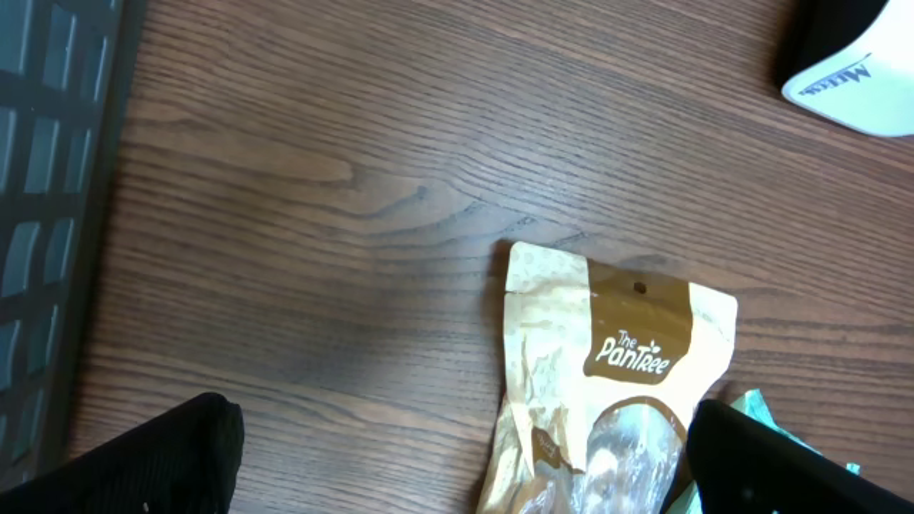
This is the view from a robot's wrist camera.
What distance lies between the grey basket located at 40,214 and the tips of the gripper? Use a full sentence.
Measured from the fingertips, the grey basket located at 40,214 is 17.0 cm away.
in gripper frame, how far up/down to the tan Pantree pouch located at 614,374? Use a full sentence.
The up/down offset of the tan Pantree pouch located at 614,374 from the tool axis, in gripper coordinates, is 8.8 cm down.
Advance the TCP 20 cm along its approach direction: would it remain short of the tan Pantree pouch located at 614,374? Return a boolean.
False
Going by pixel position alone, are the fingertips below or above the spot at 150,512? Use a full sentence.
In the image, the fingertips are above the spot at 150,512.
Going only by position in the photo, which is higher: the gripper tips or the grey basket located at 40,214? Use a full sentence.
In the photo, the grey basket located at 40,214 appears higher than the gripper tips.
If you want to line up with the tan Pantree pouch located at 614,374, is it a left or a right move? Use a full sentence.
In this image, the tan Pantree pouch located at 614,374 sits on the gripper's right.
